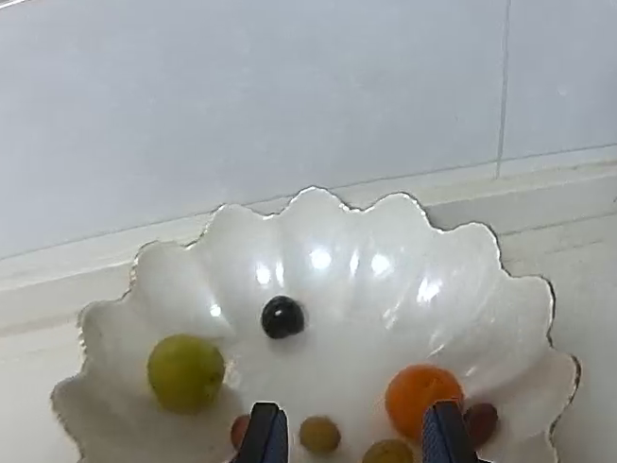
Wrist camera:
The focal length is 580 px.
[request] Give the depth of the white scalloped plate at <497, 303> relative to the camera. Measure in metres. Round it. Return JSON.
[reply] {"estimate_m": 0.35}
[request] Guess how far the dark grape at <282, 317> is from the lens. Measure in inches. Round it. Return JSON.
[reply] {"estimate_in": 15}
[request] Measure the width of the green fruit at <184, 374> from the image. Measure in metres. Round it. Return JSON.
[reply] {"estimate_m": 0.05}
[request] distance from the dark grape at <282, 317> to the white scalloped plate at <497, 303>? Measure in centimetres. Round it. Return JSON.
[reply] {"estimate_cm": 14}
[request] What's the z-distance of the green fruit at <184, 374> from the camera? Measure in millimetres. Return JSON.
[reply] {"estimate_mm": 327}
